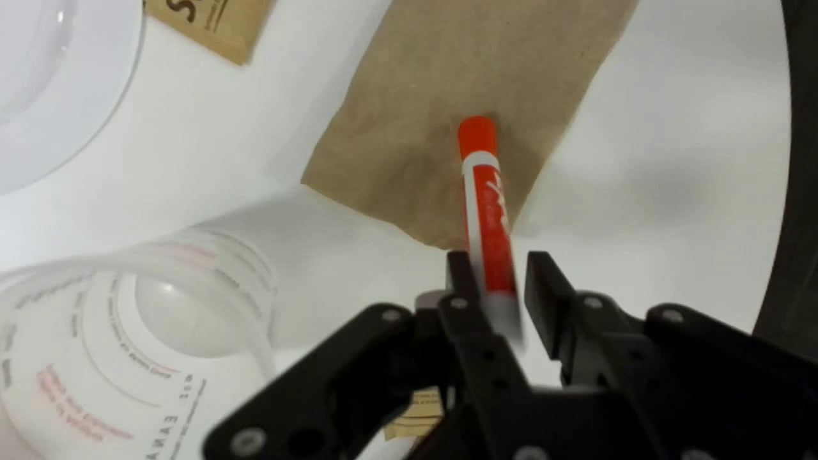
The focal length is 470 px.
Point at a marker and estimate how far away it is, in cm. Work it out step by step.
Position in the image: (491, 218)
Edge pixels: (466, 234), (506, 228)
Size in the image = sqrt((506 - 466)^2 + (234 - 228)^2) = 40 px
Real size ≈ 1.5 cm
Depth = focal length * real size / size in the image = 470 * 1.5 / 40 = 17.6 cm
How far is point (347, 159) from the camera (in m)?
0.212
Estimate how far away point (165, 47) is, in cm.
19.9
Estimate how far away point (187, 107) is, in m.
0.206
